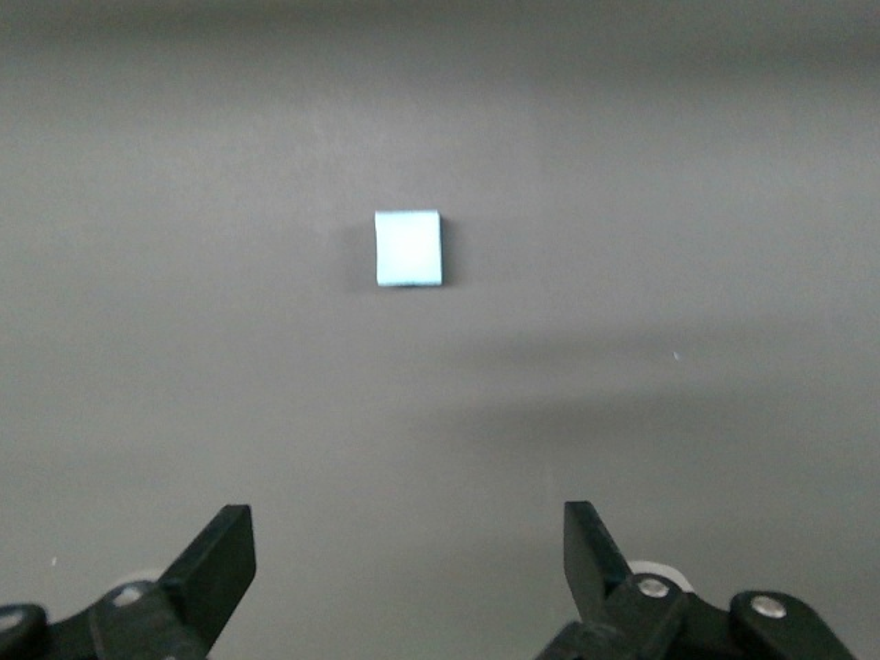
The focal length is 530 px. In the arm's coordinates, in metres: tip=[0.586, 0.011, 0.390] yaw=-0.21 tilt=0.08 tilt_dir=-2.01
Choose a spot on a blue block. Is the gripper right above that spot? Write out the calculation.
Blue block: pixel (409, 248)
Spot straight below the gripper: (440, 334)
Gap right in the picture: about -0.026 m
Gap up in the picture: about 0.089 m
Picture right, in the arm's axes = (cos(yaw), sin(yaw)) = (cos(-0.21), sin(-0.21)) = (0.978, -0.208)
Picture up, in the arm's axes = (-sin(yaw), cos(yaw)) = (0.208, 0.978)
Move = gap right * picture right + gap up * picture up = -0.026 * (0.978, -0.208) + 0.089 * (0.208, 0.978) = (-0.007, 0.092) m
New position = tip + move = (0.586, 0.011) + (-0.007, 0.092) = (0.579, 0.103) m
Length of the move = sqrt((-0.007)^2 + 0.092^2) = 0.092 m
Lined up (within 0.02 m)? 0.092 >= 0.02, so no
